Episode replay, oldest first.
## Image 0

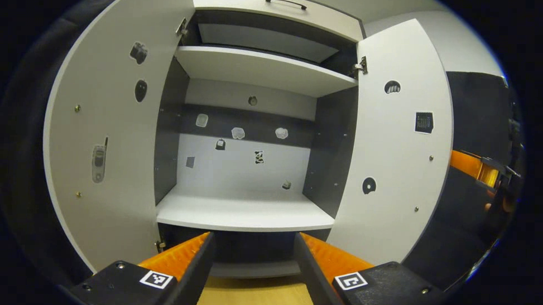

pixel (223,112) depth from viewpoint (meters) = 0.578
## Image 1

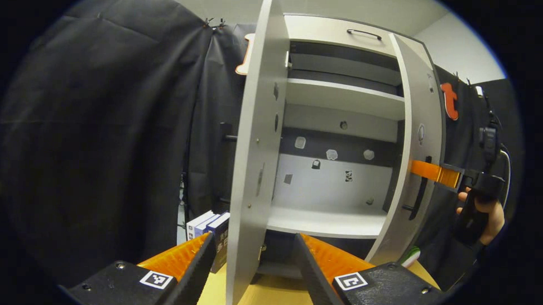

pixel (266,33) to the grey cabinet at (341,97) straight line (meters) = 0.389
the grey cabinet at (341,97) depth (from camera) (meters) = 0.502
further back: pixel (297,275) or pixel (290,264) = pixel (290,264)
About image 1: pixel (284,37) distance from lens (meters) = 0.317
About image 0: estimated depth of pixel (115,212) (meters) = 0.150
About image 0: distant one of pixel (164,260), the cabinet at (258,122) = cabinet at (258,122)
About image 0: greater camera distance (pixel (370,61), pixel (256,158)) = pixel (256,158)
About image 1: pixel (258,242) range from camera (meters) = 0.337
